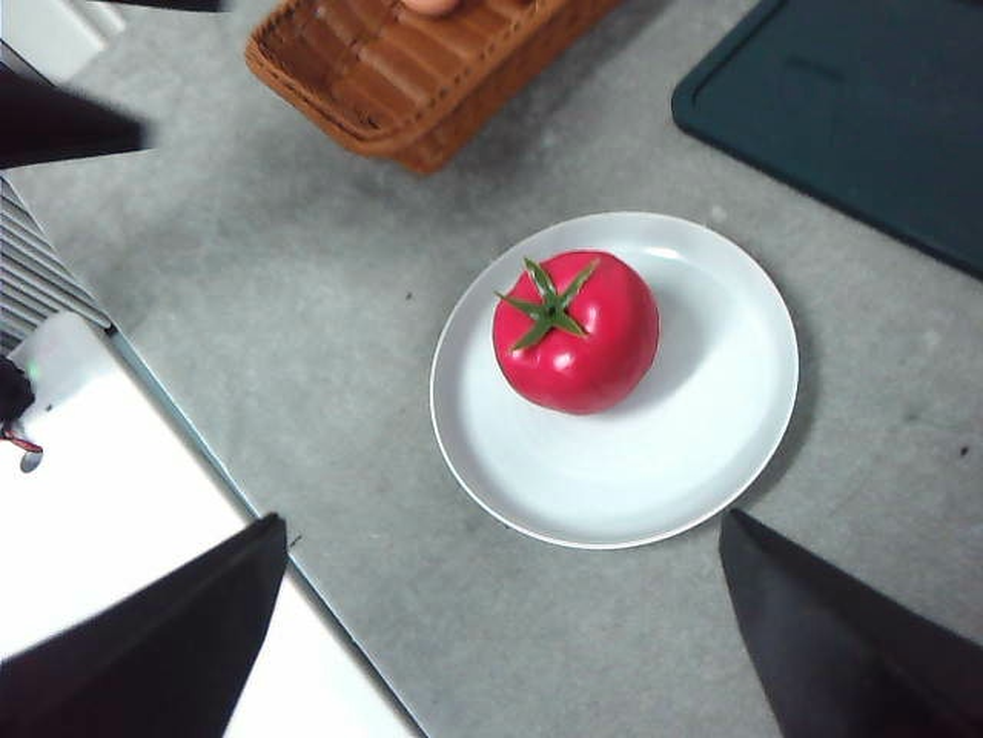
For the tomato, what's the left/right correction for the gripper? Answer in millimetres. Tell me briefly.
32 mm right, roughly.
Left or right of the claw is the plate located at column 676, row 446? Tell me briefly.
From what I can see, right.
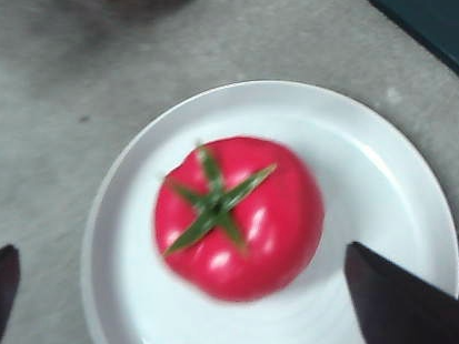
For the plate located at column 408, row 186, what's the left/right correction for the gripper? Answer in millimetres. Tell me briefly.
115 mm right, roughly.
